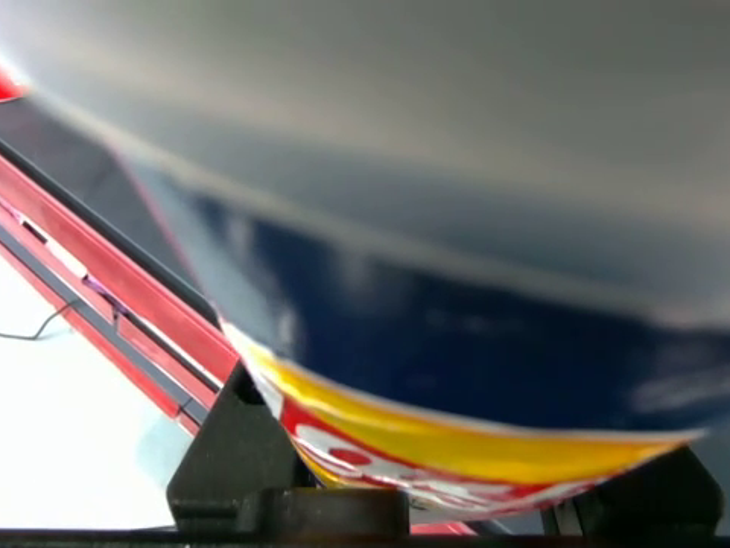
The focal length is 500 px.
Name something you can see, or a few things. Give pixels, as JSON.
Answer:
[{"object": "held can", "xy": [467, 229]}]

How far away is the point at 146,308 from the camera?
336 mm

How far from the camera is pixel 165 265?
0.324 meters

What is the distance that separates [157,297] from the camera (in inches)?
12.72

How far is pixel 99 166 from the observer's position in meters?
0.376

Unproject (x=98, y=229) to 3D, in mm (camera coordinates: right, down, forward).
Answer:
(-183, -31, 343)

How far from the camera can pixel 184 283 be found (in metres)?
0.317

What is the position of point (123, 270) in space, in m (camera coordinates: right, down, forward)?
(-0.161, -0.002, 0.334)

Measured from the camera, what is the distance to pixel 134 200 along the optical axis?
357 millimetres

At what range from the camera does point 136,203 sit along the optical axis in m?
0.355

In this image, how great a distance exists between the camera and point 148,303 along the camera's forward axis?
13.07 inches
